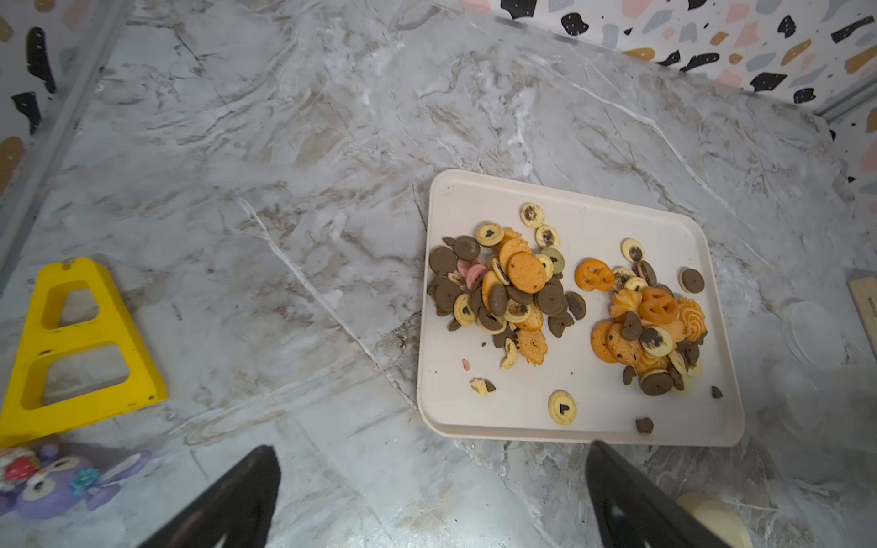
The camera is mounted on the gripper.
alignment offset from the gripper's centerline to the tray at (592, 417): Right by 167 millimeters and down by 173 millimeters
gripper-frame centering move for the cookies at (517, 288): Right by 88 millimeters and down by 59 millimeters
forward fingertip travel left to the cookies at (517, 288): 220 millimeters
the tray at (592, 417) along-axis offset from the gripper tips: 167 millimeters
